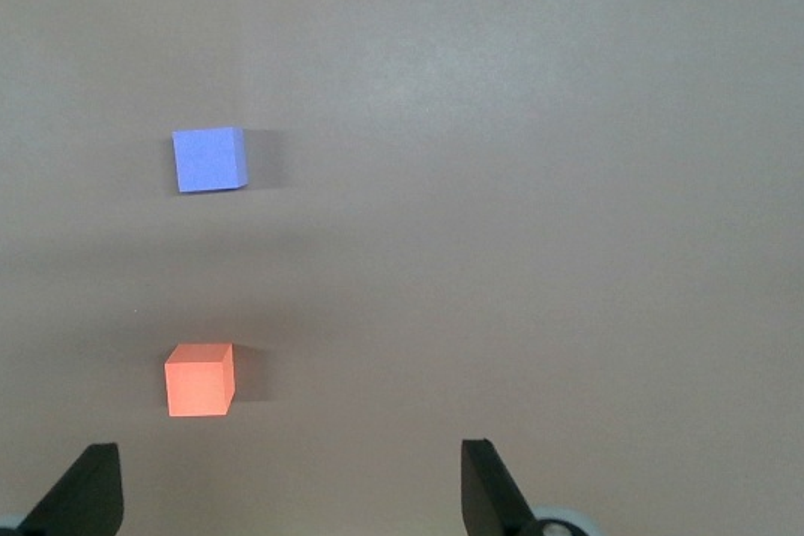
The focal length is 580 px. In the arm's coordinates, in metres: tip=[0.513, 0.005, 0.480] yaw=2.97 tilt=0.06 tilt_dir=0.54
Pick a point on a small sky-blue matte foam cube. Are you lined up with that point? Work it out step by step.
Small sky-blue matte foam cube: pixel (211, 154)
Spot straight below the gripper: (335, 227)
Error right in the picture ≈ -0.119 m
Error up in the picture ≈ 0.081 m
Picture right, in the arm's axes = (cos(yaw), sin(yaw)) = (cos(2.97), sin(2.97)) = (-0.985, 0.171)
Picture up, in the arm's axes = (-sin(yaw), cos(yaw)) = (-0.171, -0.985)
Move = error right × picture right + error up × picture up = -0.119 × (-0.985, 0.171) + 0.081 × (-0.171, -0.985) = (0.103, -0.100) m
Goal = tip + move = (0.513, 0.005) + (0.103, -0.100) = (0.616, -0.095) m
Distance to move = √(0.103² + (-0.100)²) = 0.144 m
Lined up (within 0.02 m)? 0.144 ≥ 0.02, so no
